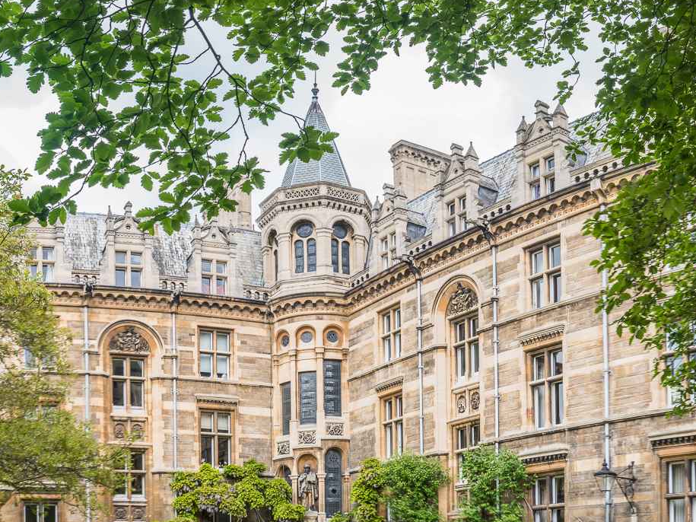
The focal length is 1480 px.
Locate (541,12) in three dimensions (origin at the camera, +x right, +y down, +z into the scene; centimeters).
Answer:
(197, -256, 1552)

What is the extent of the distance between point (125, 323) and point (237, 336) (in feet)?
12.7

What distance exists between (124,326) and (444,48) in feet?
117

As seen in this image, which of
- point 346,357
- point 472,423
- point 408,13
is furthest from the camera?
point 346,357

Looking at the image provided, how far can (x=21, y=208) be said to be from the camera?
406 inches

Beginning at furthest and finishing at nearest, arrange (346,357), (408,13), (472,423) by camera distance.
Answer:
(346,357) → (472,423) → (408,13)

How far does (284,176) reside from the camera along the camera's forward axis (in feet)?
164

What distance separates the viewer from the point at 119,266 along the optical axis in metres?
48.8

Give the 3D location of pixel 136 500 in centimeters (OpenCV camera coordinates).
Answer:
(-683, 771, 4730)

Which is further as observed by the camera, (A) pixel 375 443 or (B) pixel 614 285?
(A) pixel 375 443

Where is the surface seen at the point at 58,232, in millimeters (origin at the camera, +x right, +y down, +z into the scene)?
(-9652, -945, 48487)

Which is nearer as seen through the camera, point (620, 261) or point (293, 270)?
point (620, 261)

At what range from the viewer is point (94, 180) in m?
10.8

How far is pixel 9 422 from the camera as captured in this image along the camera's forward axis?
29.2 metres

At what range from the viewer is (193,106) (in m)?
11.2

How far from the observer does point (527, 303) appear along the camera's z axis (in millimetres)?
38587

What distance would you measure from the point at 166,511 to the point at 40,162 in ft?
125

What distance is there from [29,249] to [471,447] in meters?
14.9

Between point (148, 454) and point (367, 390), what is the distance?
24.1ft

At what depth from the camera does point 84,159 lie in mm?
10714

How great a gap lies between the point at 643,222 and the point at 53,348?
17.3 meters

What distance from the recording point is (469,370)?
41400 mm

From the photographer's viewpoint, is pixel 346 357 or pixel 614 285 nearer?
pixel 614 285
